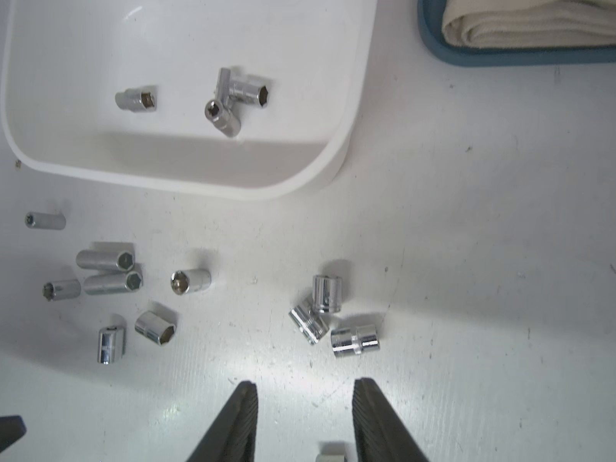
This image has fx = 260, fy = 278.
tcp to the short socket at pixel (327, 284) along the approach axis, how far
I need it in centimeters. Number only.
7.4

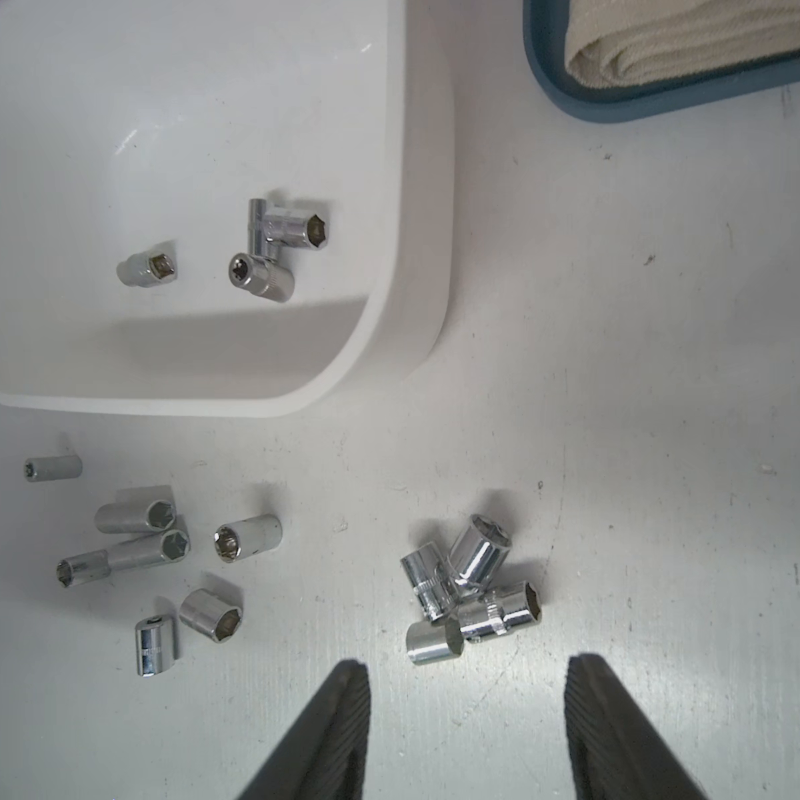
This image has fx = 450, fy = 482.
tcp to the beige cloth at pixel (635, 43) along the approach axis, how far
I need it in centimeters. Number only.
11.2

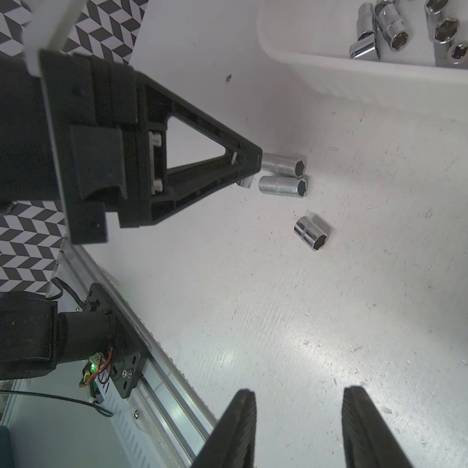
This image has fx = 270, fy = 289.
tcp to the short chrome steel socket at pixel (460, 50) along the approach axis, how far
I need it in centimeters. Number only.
14.4

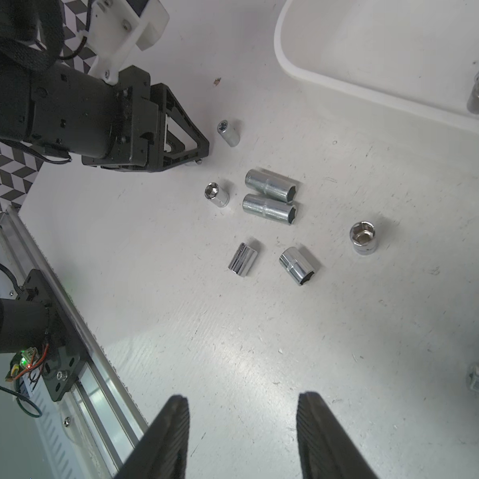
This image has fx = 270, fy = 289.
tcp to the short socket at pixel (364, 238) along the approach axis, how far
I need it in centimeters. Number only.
10.8

